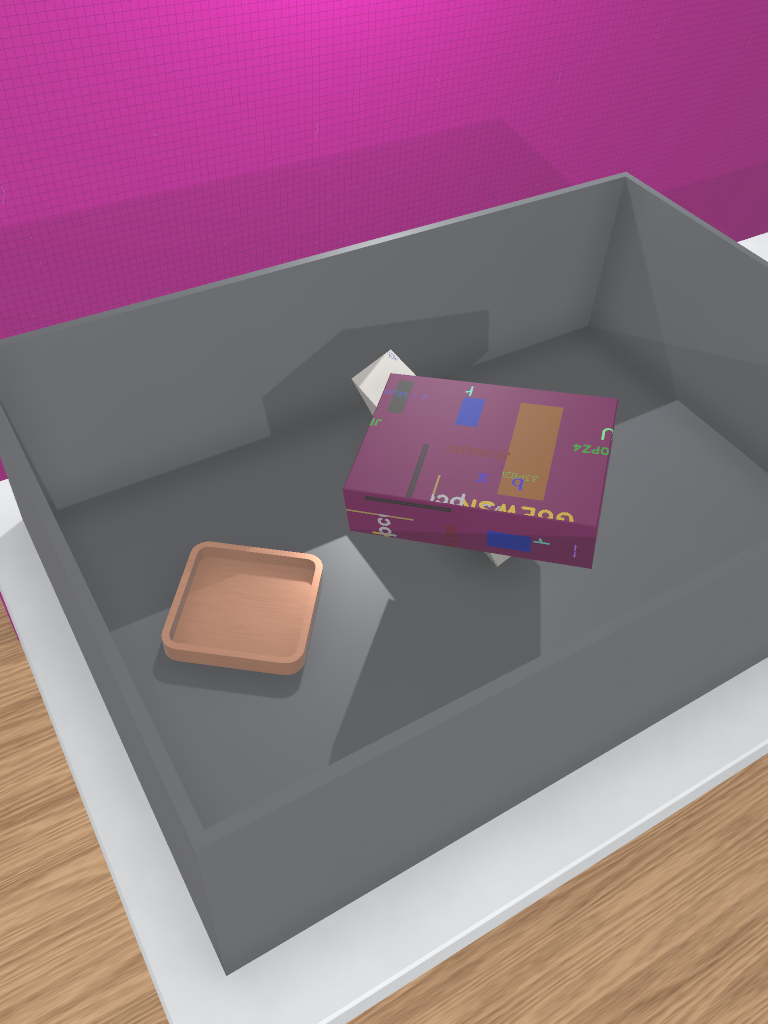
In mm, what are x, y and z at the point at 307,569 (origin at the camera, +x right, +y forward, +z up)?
(-60, 710, -45)

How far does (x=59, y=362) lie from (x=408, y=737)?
396 millimetres

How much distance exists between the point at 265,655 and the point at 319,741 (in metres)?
0.072

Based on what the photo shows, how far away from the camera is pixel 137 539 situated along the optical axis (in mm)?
727

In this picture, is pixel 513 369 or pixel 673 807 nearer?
pixel 673 807

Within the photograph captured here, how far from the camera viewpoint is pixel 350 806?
445 mm

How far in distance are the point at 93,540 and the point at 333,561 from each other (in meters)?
0.193

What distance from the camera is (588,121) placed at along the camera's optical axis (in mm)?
1290

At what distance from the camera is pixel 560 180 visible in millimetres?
1338

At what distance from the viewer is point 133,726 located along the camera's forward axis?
450mm

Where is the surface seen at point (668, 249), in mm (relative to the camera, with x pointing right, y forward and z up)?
(260, 826, 239)

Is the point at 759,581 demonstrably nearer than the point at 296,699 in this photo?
Yes

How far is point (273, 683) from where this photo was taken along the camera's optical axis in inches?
25.22

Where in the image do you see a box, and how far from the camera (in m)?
(484, 468), 0.597 m

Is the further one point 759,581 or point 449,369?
point 449,369

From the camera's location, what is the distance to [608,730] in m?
0.589

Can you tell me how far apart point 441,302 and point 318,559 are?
276 millimetres

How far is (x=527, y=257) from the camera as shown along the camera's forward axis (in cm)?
84.1
